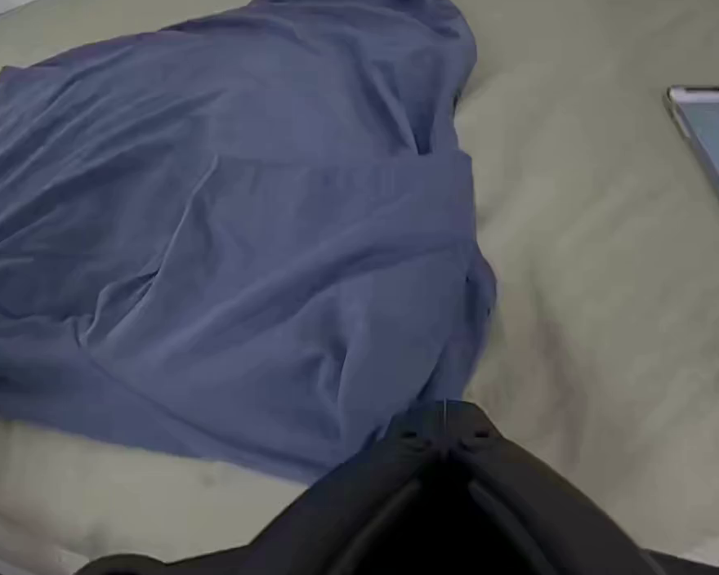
From the viewpoint of this photo, the surface at (140, 372) is two hundred seven millimetres away.
From the lens, the surface at (687, 100) is about two hundred seventy millimetres away.
Comparing the surface at (690, 362) and the surface at (544, 237), the more distant object is the surface at (544, 237).
Seen from the camera, the surface at (85, 465) lies at a depth of two hundred ten millimetres.
When the surface at (463, 44) and the surface at (502, 277) are compared by distance to the camera, the closer is the surface at (502, 277).
The Euclidean distance from the surface at (502, 277) to the surface at (85, 465) measures two hundred forty millimetres.
